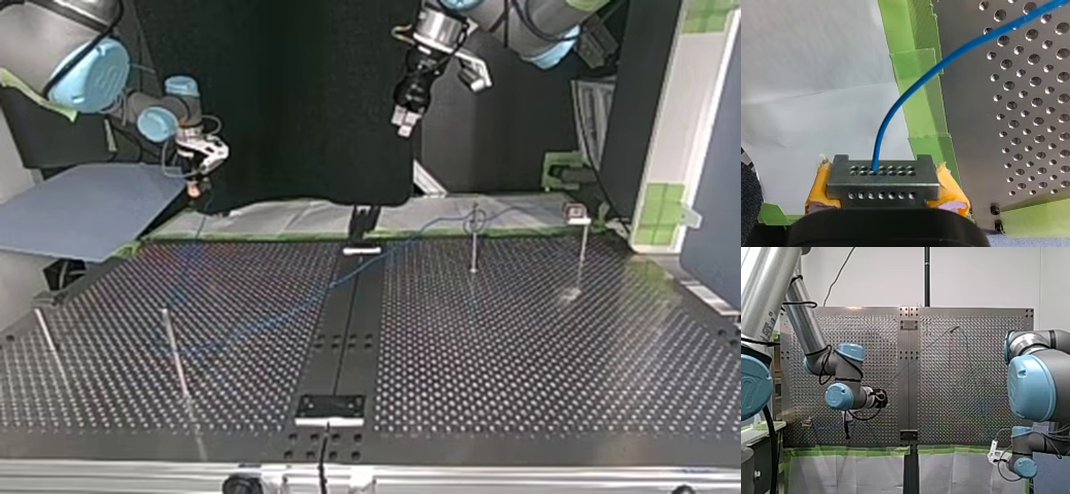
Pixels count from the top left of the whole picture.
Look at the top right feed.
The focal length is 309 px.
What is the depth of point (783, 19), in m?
0.288
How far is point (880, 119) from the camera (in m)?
0.321
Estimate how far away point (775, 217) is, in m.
0.506
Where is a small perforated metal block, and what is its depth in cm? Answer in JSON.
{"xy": [884, 180], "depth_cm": 11.6}
